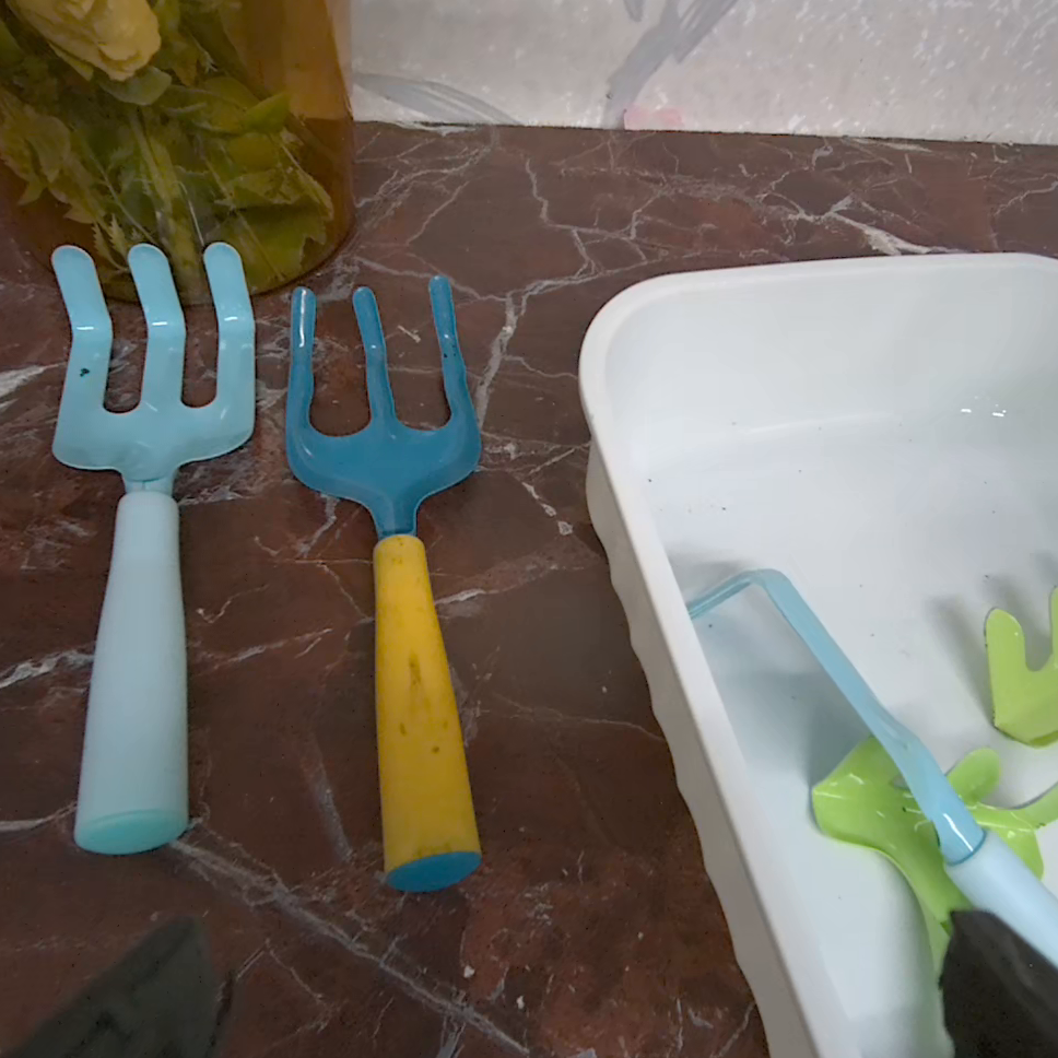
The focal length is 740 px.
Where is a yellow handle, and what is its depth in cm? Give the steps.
Location: (430, 820)
Edge pixels: (411, 536), (434, 888)
Size in pixels = √((434 − 411)² + (888 − 536)²) = 353 px
Actual size ≈ 10.1 cm
Depth = focal length × actual size ÷ size in pixels = 740 × 10.1 ÷ 353 = 21.2 cm
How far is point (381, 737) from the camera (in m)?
0.208
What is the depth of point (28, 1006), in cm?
17.7
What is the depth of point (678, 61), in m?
0.455
